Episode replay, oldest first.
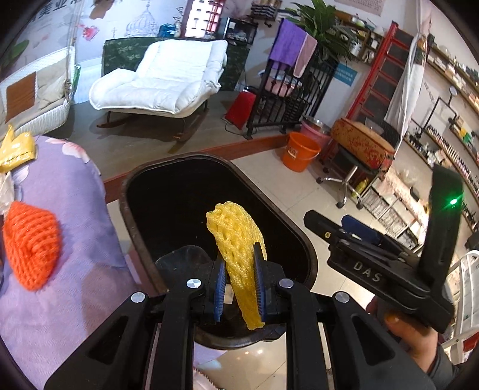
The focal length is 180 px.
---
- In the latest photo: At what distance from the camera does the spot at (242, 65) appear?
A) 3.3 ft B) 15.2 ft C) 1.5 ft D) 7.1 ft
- D
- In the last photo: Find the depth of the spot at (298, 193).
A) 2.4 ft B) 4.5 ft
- B
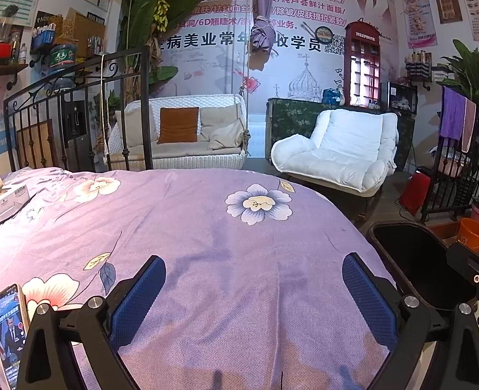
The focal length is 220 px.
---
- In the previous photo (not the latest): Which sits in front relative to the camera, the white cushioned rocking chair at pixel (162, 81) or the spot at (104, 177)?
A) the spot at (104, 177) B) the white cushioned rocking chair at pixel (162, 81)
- A
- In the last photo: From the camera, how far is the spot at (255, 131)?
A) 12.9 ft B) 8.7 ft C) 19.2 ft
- B
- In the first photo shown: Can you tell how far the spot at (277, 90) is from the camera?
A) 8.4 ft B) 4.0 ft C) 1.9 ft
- B
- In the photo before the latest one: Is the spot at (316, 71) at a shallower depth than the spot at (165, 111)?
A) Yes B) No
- B
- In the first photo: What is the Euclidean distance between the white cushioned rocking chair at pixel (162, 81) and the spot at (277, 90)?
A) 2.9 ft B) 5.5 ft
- A
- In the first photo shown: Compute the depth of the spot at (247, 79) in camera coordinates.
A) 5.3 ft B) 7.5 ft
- B
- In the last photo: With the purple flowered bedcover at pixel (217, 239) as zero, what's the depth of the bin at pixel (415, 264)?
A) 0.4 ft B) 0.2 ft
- B
